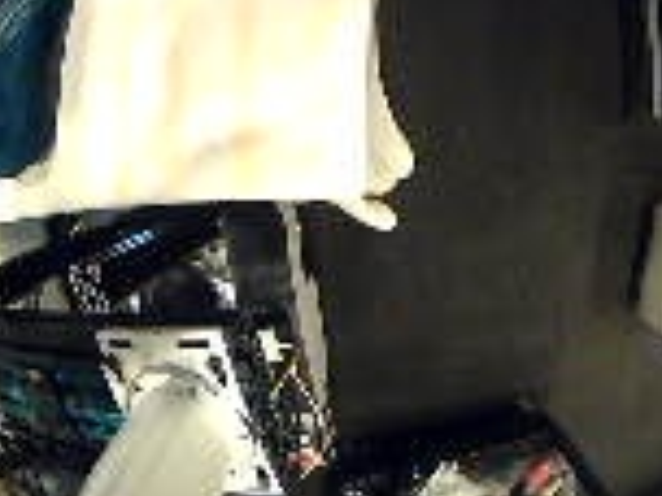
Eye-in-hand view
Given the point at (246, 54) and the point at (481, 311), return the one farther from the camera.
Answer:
The point at (481, 311) is further.
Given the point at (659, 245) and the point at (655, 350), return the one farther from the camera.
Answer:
The point at (655, 350) is further.
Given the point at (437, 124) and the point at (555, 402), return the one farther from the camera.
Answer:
The point at (555, 402) is further.
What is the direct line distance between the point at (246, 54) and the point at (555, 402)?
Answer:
Best guess: 144.5 cm.
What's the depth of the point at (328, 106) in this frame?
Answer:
It's roughly 26.5 cm from the lens.
